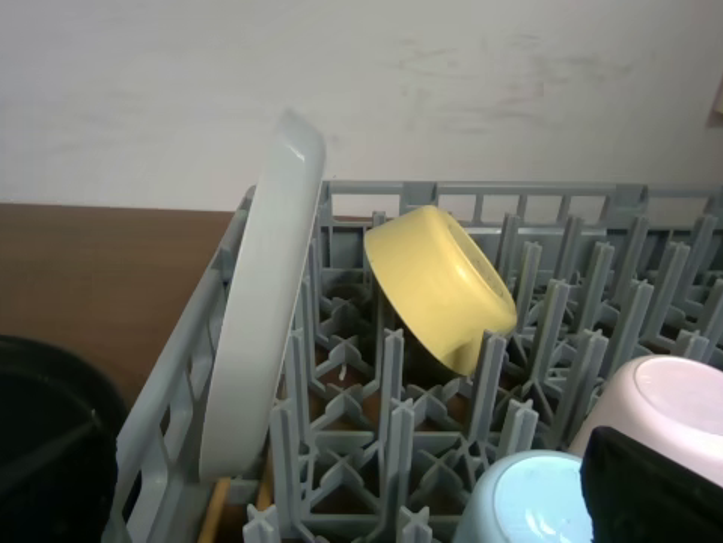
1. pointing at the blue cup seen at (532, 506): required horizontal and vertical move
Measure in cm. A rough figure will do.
right 6 cm, down 6 cm
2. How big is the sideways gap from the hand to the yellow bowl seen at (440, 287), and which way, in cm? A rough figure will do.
right 5 cm
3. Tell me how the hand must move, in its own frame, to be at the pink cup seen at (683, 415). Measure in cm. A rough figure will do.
right 13 cm, down 6 cm, forward 7 cm
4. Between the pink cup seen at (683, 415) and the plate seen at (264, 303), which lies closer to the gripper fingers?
the plate
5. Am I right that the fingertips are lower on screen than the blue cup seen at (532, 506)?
no
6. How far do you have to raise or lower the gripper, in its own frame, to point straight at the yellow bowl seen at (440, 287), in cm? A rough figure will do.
down 6 cm
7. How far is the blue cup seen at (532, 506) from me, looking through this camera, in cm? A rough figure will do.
15 cm
